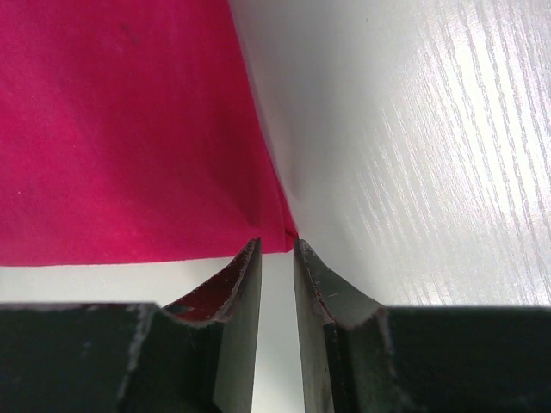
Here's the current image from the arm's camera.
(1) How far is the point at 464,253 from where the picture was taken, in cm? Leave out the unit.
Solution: 15.9
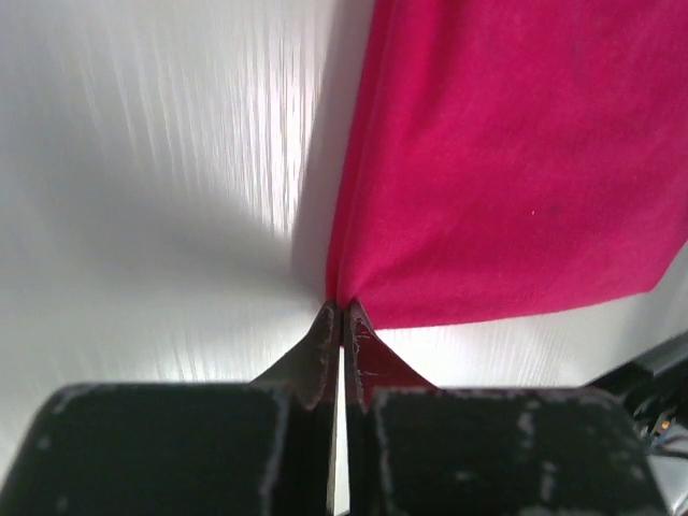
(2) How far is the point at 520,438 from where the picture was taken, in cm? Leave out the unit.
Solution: 3.1
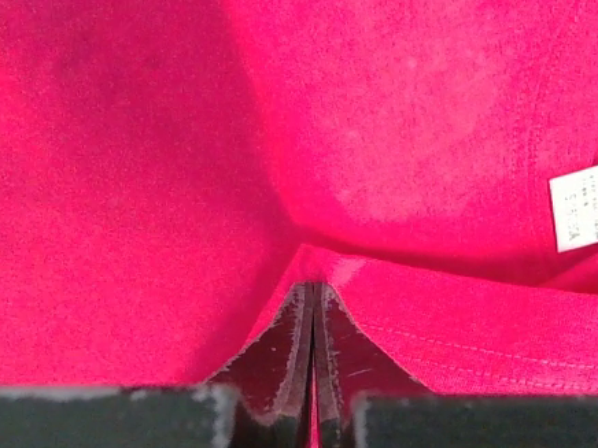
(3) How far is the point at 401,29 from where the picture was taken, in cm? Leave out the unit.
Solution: 14.5
